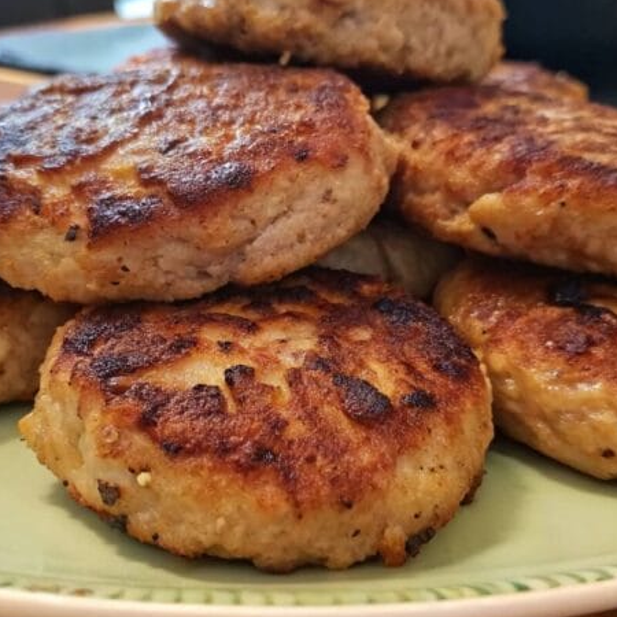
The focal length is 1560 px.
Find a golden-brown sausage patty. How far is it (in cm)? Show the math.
Pixel: (269, 420)
Opposite edges: (28, 416), (487, 425)
Span in pixels = sqrt((487 - 28)^2 + (425 - 416)^2) = 459 px
True span ≈ 7.2 cm
Distance = focal length * true span / span in pixels = 1560 * 7.2 / 459 = 24.5 cm
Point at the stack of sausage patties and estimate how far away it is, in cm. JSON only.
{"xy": [243, 298], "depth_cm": 27.9}
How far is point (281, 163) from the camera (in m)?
0.273
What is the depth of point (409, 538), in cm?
23.4
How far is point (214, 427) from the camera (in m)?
0.239
